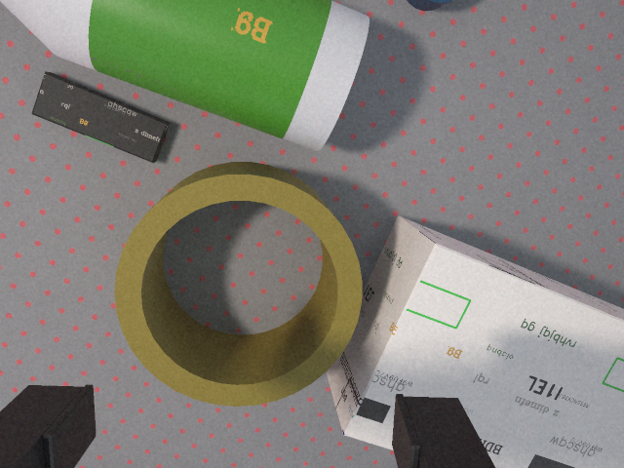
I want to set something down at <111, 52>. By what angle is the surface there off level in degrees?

44°.

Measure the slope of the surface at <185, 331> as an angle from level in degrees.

90°.

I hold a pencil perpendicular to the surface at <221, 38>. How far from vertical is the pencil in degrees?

4°.

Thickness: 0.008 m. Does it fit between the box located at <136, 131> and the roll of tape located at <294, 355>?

Yes.

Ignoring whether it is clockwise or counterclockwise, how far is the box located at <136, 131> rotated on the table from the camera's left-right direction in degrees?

24°.

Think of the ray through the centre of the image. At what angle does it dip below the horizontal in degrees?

75°.

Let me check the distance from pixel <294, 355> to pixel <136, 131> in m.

0.117 m.

